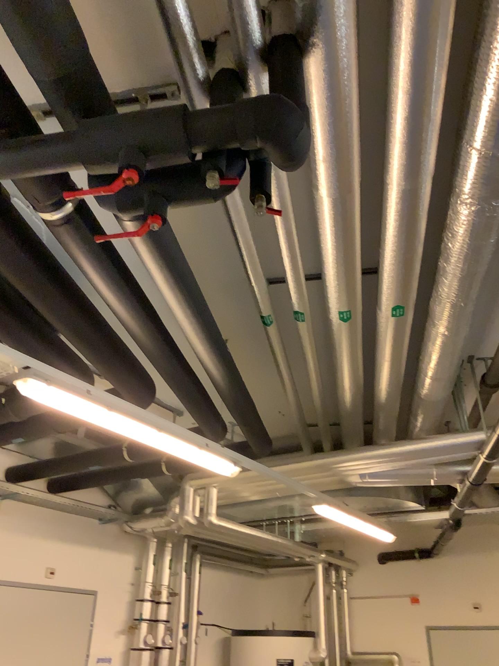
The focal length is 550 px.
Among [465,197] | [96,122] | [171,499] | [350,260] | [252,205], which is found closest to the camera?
[96,122]

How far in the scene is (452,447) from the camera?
396 cm

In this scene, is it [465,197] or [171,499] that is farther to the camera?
[171,499]

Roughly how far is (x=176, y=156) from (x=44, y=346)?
153 centimetres

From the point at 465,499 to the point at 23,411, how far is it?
352 centimetres

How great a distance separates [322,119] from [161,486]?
3731 mm

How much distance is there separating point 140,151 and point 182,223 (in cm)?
122

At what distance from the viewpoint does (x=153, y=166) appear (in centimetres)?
140

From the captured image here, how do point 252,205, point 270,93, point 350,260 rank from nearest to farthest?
point 270,93 < point 252,205 < point 350,260

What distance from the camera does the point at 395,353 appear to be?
3410 mm

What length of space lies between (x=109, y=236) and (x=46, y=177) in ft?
1.05

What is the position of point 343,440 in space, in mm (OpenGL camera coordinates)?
(798, -957, -4676)

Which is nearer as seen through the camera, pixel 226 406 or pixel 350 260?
pixel 350 260

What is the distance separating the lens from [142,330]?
8.03 feet

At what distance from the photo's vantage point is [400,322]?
3041 mm

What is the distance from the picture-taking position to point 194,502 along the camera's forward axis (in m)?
4.87

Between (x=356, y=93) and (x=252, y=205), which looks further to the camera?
(x=252, y=205)

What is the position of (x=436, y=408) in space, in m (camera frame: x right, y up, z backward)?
(1.34, -0.58, -3.94)

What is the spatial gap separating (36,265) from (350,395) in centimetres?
235

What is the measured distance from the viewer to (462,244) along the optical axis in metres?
2.33

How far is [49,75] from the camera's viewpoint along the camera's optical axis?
4.41 ft

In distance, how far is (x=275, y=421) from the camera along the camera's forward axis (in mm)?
4297

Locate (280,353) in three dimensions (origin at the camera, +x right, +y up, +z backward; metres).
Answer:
(0.21, -0.18, -3.63)
